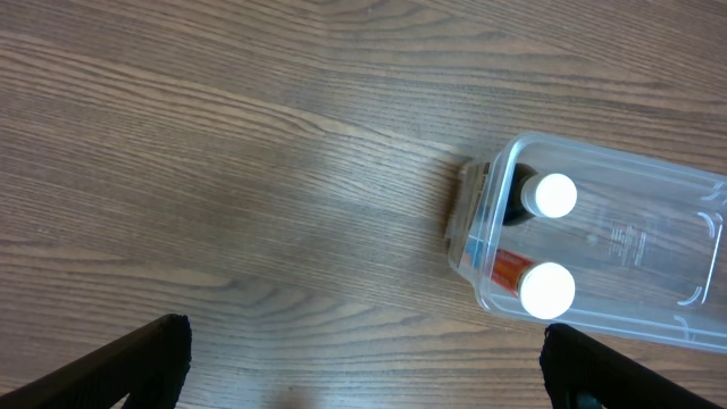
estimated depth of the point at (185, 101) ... 0.315 metres
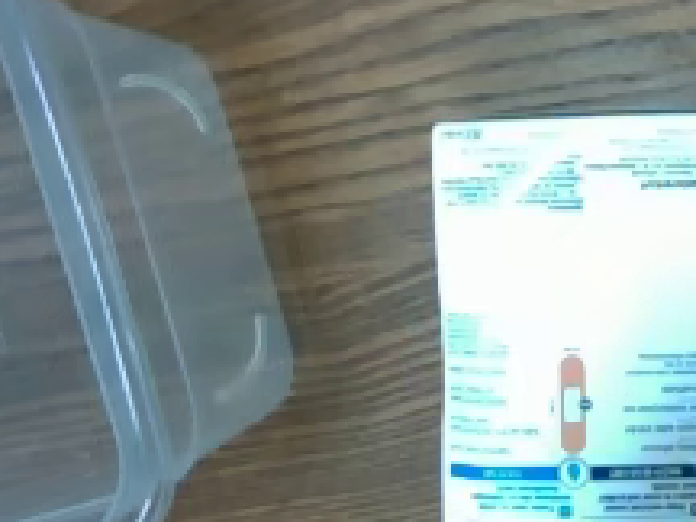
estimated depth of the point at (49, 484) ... 0.349 metres
